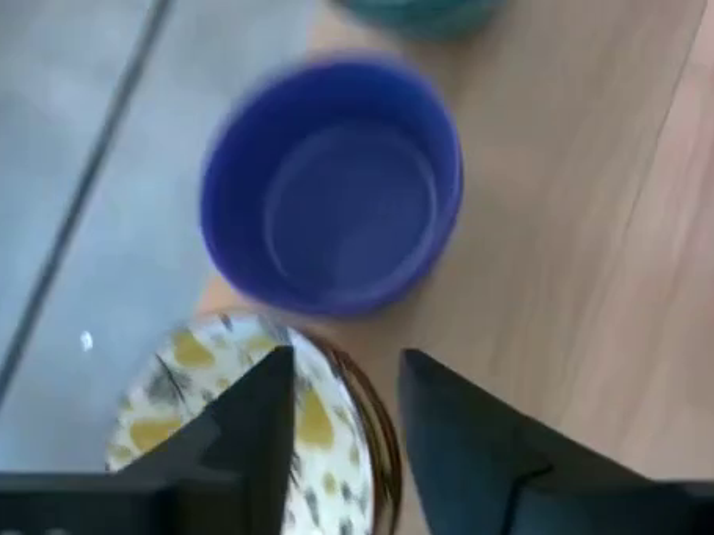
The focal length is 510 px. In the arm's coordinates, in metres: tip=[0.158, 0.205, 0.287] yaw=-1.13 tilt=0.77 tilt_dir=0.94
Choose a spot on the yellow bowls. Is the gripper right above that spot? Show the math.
Yellow bowls: at (314, 421)
Where the gripper would land: (465, 412)
Gap right in the picture: about -0.044 m
Gap up in the picture: about -0.006 m
Picture right, in the arm's axes = (cos(yaw), sin(yaw)) = (cos(-1.13), sin(-1.13)) = (0.427, -0.904)
Picture up, in the arm's axes = (-sin(yaw), cos(yaw)) = (0.904, 0.427)
Move = gap right * picture right + gap up * picture up = -0.044 * (0.427, -0.904) + (-0.006) * (0.904, 0.427) = (-0.024, 0.037) m
Goal = tip + move = (0.158, 0.205) + (-0.024, 0.037) = (0.134, 0.242) m
Distance to move = sqrt((-0.024)^2 + 0.037^2) = 0.044 m
Lined up (within 0.02 m)? 0.044 >= 0.02, so no
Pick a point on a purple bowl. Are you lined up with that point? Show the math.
Purple bowl: at (330, 187)
Where the gripper would land: (465, 412)
Gap right in the picture: about -0.053 m
Gap up in the picture: about 0.115 m
Picture right, in the arm's axes = (cos(yaw), sin(yaw)) = (cos(-1.13), sin(-1.13)) = (0.427, -0.904)
Picture up, in the arm's axes = (-sin(yaw), cos(yaw)) = (0.904, 0.427)
Move = gap right * picture right + gap up * picture up = -0.053 * (0.427, -0.904) + 0.115 * (0.904, 0.427) = (0.081, 0.097) m
Goal = tip + move = (0.158, 0.205) + (0.081, 0.097) = (0.239, 0.302) m
Distance to move = sqrt(0.081^2 + 0.097^2) = 0.126 m
Lined up (within 0.02 m)? 0.126 >= 0.02, so no
